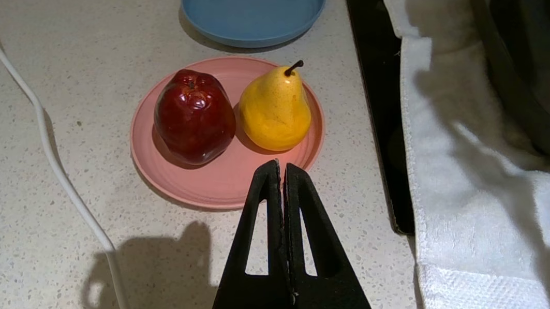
(1) Would the horizontal pixel coordinate of the centre be larger than that of the white towel at (493, 191)? Format: JSON
Solution: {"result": "no"}
(2) In a 1x2 grid whose cells are indexed by decreasing x, which cell contains the white towel at (493, 191), column 0 or column 1? Format: JSON
Solution: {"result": "column 0"}
